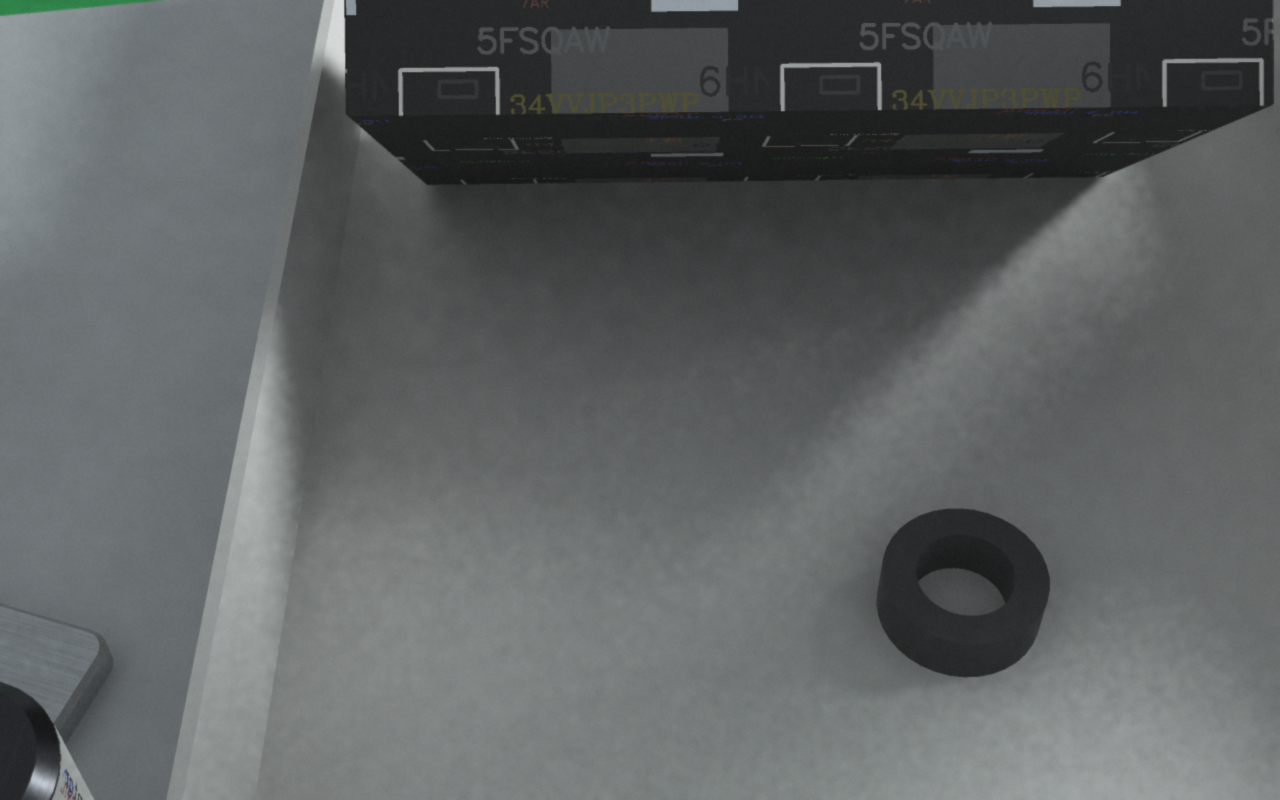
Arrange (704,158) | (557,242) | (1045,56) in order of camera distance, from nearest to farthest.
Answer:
(1045,56), (704,158), (557,242)

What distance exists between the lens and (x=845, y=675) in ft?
1.764

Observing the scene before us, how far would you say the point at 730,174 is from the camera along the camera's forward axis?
2.203 feet

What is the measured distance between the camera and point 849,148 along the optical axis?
59.7cm

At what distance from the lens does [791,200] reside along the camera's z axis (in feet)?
2.256

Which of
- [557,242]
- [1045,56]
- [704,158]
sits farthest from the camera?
[557,242]

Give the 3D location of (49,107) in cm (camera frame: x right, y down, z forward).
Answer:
(-26.0, -12.9, 73.6)

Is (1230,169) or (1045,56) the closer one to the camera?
(1045,56)

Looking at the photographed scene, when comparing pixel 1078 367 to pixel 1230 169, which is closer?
pixel 1078 367

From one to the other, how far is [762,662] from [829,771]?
4.4cm

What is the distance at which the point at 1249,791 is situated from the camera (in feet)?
1.671

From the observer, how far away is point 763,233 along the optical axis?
0.675 meters

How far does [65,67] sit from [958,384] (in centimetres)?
42.6

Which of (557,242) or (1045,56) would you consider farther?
(557,242)

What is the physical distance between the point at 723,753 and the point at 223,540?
0.166 meters

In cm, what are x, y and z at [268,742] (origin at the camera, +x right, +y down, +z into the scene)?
(-11.6, 10.7, 52.3)

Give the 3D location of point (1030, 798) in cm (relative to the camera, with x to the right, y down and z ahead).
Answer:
(11.9, 12.1, 50.8)

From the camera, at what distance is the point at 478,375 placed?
625 mm

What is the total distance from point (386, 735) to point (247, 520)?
0.268ft

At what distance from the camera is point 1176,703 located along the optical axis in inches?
20.86

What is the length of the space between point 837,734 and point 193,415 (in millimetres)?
265

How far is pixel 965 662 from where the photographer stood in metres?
0.530

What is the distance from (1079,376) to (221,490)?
316 millimetres
